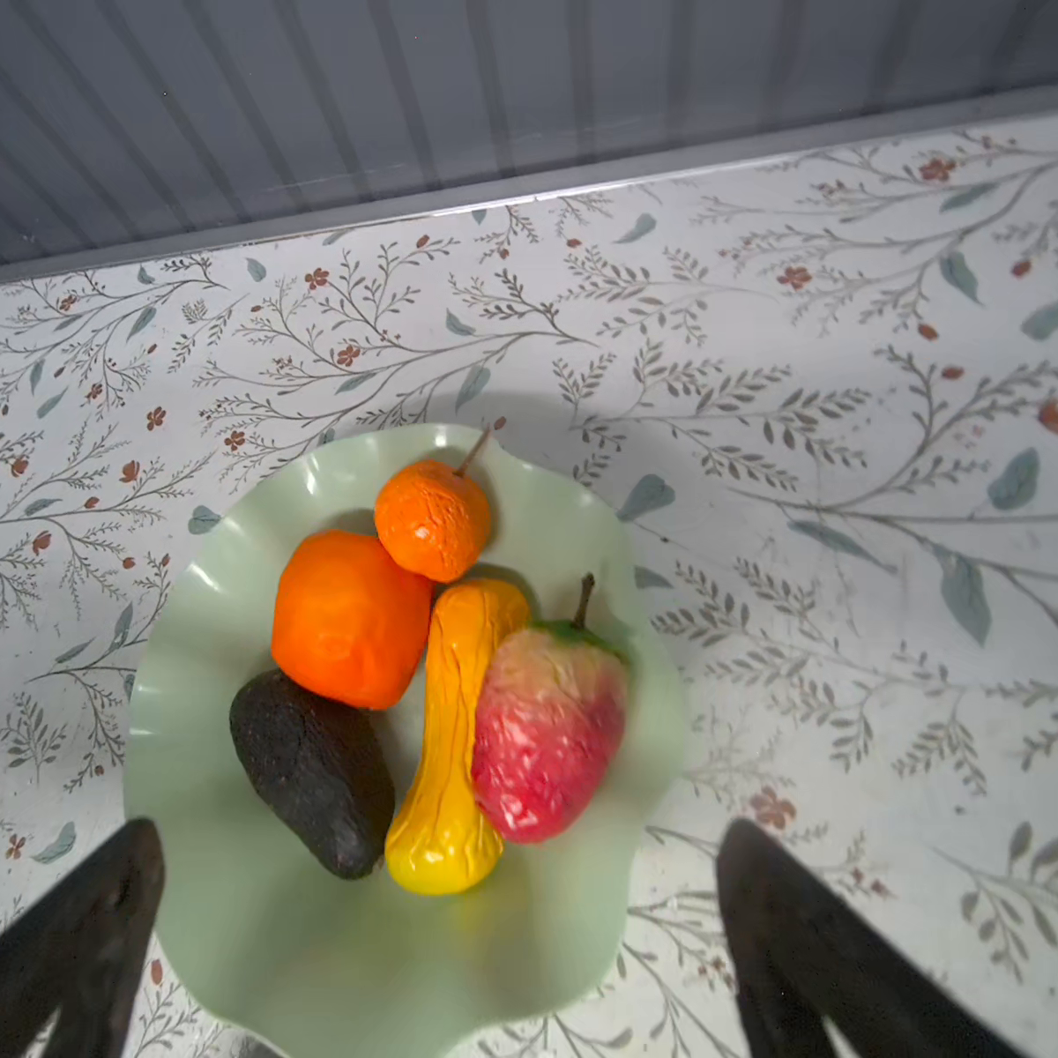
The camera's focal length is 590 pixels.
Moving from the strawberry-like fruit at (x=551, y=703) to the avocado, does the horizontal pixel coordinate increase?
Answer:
no
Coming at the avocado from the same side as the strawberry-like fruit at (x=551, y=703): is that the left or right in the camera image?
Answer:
right
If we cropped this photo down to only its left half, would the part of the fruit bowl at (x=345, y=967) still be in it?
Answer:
yes
